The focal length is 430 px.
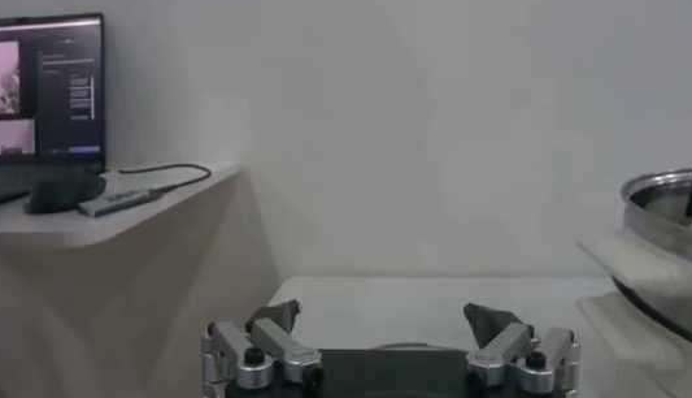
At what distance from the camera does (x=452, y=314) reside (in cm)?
58.9

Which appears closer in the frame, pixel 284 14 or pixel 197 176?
pixel 197 176

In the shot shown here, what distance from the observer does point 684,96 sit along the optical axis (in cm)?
58.4

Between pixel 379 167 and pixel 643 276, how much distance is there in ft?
1.50

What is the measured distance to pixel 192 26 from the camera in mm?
702

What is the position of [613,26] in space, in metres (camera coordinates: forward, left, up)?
(0.584, -0.379, 0.243)

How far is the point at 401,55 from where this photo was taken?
0.65 metres

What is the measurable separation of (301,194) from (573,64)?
0.46 metres

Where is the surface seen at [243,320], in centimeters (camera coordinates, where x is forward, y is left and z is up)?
(80.7, 19.1, -22.8)

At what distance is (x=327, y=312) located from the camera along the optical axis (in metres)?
0.62

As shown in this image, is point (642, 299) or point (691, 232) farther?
point (642, 299)

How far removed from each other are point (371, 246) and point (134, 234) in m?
0.44

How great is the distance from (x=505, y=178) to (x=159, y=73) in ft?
1.95

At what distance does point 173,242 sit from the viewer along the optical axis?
797 mm

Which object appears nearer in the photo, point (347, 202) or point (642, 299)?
point (642, 299)

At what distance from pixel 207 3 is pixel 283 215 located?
36.0 centimetres

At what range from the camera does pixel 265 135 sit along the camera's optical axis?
71.8 centimetres

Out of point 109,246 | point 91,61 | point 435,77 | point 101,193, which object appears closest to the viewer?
point 101,193

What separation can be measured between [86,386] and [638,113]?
115.7cm

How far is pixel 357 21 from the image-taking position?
2.133 ft

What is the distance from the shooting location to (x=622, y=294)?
1.089 ft

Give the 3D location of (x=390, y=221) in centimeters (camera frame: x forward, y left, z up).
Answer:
(70.7, -7.4, -3.8)

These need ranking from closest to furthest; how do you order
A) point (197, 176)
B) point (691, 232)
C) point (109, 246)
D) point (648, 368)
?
point (691, 232), point (648, 368), point (197, 176), point (109, 246)
